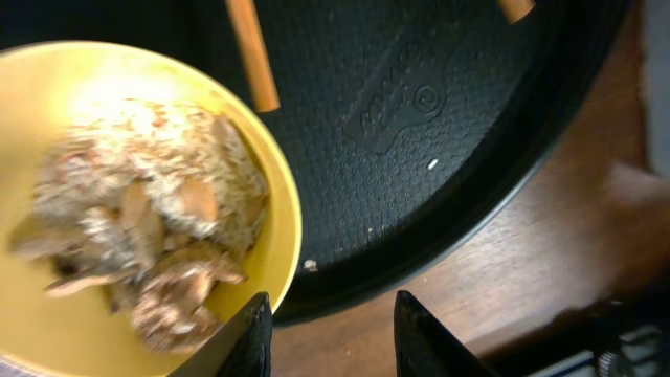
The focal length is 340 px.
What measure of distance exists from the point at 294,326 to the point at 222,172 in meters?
0.090

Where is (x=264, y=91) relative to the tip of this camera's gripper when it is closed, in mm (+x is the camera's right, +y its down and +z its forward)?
(-24, -69, 26)

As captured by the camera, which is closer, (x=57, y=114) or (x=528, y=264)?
(x=57, y=114)

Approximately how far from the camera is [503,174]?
0.570 feet

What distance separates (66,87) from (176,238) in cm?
6.8

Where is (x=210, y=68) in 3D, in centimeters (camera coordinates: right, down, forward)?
(-5.4, -5.2, 14.6)

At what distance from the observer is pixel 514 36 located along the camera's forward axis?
0.164m

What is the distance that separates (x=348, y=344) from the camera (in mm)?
202

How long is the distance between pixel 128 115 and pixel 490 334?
23.8cm

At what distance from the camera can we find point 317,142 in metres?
0.163

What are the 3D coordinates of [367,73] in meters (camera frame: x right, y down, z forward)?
(0.015, -0.054, 0.158)

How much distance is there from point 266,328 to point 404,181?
11.2 cm

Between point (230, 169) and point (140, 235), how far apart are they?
1.74 inches

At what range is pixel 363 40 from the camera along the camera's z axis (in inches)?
6.03

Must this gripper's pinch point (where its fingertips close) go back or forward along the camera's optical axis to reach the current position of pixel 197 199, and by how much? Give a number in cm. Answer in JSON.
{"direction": "forward", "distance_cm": 4.6}

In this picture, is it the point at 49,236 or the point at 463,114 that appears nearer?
the point at 49,236

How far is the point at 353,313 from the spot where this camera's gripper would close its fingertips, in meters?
0.109

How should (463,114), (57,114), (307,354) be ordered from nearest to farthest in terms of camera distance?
1. (57,114)
2. (463,114)
3. (307,354)

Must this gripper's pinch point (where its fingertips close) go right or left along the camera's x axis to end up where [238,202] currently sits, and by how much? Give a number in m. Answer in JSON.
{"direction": "left", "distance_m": 0.042}

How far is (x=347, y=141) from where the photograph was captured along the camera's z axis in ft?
0.542

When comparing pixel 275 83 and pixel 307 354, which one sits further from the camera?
pixel 307 354

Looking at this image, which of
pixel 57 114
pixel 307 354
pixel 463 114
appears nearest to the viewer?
pixel 57 114

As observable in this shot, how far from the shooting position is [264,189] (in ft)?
0.499

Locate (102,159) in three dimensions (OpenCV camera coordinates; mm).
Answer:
(-96, -12, 138)

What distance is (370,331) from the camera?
202mm

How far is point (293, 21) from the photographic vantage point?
14.6 centimetres

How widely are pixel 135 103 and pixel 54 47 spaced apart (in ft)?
0.144
